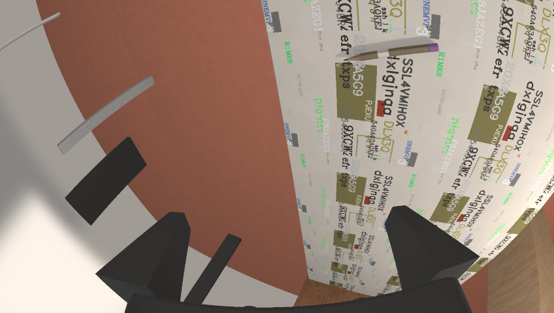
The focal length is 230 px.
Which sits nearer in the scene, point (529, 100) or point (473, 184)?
point (529, 100)

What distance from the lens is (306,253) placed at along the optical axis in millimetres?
722

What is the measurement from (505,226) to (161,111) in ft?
6.930

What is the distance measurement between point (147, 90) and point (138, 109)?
38.6cm

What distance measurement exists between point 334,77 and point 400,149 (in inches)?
6.04

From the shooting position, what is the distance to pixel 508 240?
307 millimetres

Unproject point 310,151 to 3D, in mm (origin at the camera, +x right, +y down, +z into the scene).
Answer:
(61, -9, 416)

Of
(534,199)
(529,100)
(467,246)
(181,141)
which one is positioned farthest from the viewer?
(181,141)

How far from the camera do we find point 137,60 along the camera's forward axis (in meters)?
1.453

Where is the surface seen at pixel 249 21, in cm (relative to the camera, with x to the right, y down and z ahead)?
(-12.6, -62.8, 93.6)

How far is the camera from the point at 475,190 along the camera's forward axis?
0.970 feet

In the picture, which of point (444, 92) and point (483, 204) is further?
point (483, 204)

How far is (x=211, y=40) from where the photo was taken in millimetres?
1088

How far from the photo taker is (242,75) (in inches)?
46.12

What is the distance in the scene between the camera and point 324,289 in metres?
0.852

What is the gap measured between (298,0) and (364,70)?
0.413 feet

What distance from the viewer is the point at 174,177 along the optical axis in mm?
2508
